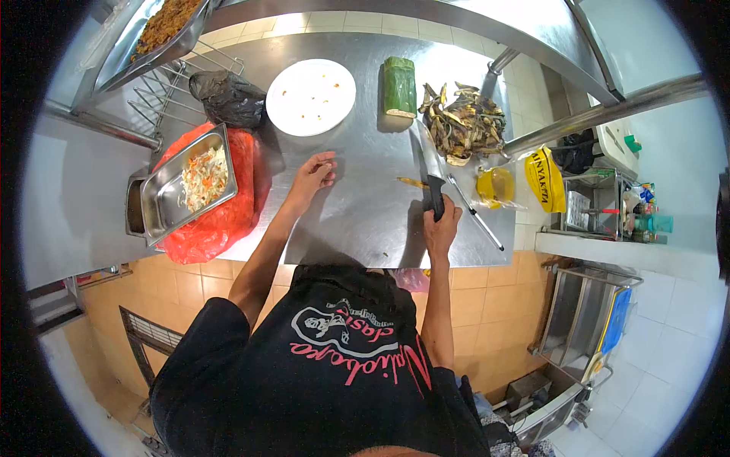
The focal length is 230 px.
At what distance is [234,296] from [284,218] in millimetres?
173

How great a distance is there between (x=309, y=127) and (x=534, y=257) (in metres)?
1.830

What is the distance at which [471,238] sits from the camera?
1.946 feet

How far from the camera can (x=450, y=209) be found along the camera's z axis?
513 millimetres

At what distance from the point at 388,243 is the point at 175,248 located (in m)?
0.555

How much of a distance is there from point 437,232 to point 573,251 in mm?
1226

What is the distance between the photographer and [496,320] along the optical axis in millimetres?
1505

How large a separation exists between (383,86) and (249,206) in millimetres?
451

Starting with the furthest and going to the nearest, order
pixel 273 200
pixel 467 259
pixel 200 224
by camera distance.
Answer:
1. pixel 467 259
2. pixel 273 200
3. pixel 200 224

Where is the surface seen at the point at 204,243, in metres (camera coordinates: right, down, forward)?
(-0.394, 0.037, 0.422)

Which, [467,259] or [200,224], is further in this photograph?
[467,259]

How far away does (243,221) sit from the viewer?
0.479m

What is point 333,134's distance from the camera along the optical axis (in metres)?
0.548

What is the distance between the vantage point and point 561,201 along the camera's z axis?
0.350 meters

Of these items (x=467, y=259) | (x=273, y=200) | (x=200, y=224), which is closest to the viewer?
(x=200, y=224)

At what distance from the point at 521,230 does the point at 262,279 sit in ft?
5.814

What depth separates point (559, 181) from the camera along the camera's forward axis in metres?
0.345

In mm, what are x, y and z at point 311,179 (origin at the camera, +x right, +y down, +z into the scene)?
(-132, -94, 440)

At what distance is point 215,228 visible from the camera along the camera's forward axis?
16.48 inches

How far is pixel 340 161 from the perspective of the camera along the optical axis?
0.548 metres

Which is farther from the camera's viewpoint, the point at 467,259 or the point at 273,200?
the point at 467,259

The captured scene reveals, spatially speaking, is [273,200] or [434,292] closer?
[434,292]

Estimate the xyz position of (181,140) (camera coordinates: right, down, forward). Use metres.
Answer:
(-0.515, -0.228, 0.414)
